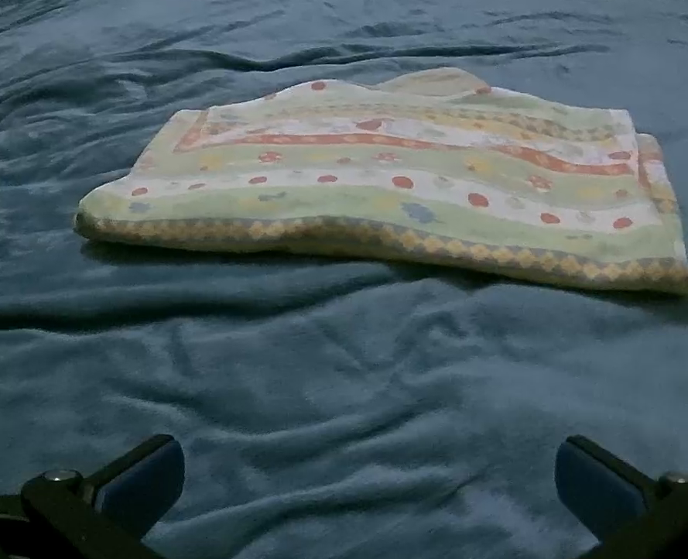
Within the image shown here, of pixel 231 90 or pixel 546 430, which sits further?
pixel 231 90

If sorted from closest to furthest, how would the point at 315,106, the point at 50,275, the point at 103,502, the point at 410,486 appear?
the point at 103,502
the point at 410,486
the point at 50,275
the point at 315,106

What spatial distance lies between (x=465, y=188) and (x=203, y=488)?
0.178 metres

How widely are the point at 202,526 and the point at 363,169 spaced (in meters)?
0.180

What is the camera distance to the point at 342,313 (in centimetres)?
24.2

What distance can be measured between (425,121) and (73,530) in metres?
0.297

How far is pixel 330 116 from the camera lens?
340 mm

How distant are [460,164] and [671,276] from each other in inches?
4.60

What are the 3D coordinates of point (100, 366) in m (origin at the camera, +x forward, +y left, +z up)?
(0.237, 0.108, -0.038)

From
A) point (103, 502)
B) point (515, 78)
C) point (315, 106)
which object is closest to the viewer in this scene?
point (103, 502)

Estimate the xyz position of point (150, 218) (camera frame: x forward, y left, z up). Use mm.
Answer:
(280, 98, 31)

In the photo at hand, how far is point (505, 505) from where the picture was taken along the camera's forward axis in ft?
0.568

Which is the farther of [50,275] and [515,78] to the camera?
[515,78]

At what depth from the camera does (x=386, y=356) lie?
224 millimetres

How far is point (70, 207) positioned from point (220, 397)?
0.229m

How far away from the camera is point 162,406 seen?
0.218 metres

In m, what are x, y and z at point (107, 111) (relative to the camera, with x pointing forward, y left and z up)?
(0.500, 0.226, 0.161)

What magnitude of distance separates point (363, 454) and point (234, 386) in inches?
2.37

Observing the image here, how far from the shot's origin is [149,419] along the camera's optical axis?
21.4 cm

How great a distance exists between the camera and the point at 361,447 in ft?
0.643

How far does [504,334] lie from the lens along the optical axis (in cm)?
22.7

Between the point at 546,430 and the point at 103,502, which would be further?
the point at 546,430

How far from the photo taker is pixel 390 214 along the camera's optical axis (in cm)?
25.5
